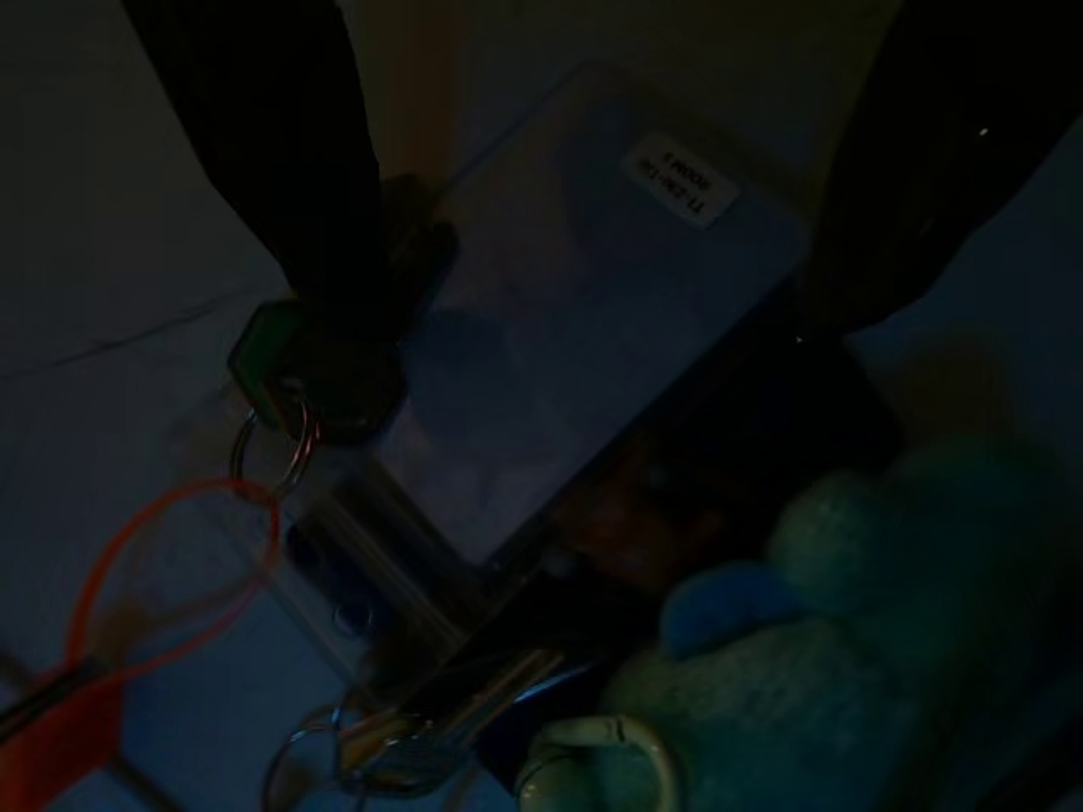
- I need the length of the tag seen at column 686, row 185. Give it in metres. Number only.
= 0.019
- Estimate the distance from the camera to the tag seen at column 686, row 185. Give it in metres. Number only.
= 0.112
